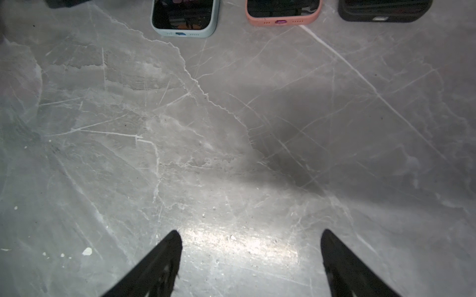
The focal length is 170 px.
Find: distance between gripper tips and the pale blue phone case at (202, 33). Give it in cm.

18.4 centimeters

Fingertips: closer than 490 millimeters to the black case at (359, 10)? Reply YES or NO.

YES

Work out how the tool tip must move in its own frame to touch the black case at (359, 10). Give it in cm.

Right: 10.1 centimeters, then up: 12.0 centimeters, then forward: 12.0 centimeters

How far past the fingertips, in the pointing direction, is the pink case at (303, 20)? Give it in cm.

12.9 centimeters

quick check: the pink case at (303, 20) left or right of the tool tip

Right

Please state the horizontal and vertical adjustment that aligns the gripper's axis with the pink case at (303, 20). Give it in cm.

Right: 5.4 centimeters, then up: 11.5 centimeters

